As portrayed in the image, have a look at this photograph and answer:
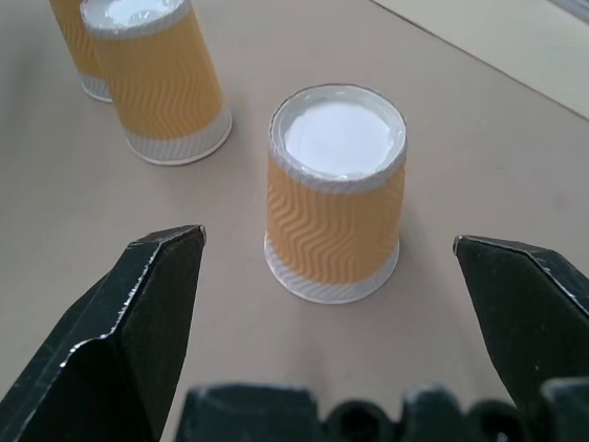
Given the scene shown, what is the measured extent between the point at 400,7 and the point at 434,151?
0.168m

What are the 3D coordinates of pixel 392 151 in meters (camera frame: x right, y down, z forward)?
(0.036, -0.026, 0.152)

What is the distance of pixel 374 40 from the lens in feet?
1.073

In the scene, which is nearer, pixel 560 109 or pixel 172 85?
pixel 172 85

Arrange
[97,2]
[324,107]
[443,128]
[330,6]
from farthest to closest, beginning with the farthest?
1. [330,6]
2. [443,128]
3. [97,2]
4. [324,107]

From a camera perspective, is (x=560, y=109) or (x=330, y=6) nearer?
(x=560, y=109)

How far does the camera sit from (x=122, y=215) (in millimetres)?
238

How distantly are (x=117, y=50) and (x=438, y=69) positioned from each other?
0.221 meters

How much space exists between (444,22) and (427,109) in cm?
11.1

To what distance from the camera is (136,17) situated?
0.667 feet

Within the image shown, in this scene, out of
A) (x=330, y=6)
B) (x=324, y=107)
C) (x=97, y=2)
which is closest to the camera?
(x=324, y=107)

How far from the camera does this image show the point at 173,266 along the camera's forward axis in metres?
0.080

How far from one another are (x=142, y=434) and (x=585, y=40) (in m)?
0.405

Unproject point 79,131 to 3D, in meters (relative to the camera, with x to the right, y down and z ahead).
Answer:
(-0.143, -0.059, 0.275)

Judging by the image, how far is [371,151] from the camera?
15.3 centimetres

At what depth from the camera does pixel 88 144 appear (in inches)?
10.58

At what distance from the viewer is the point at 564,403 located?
0.051 m

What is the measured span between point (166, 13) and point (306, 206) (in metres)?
0.125

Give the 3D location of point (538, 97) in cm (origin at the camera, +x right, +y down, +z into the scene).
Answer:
(17.2, -8.7, 28.7)

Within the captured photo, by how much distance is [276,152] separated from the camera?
0.157 m

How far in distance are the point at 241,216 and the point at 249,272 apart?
36mm

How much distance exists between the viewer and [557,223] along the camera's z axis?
0.227 m

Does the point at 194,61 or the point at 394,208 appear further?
the point at 194,61
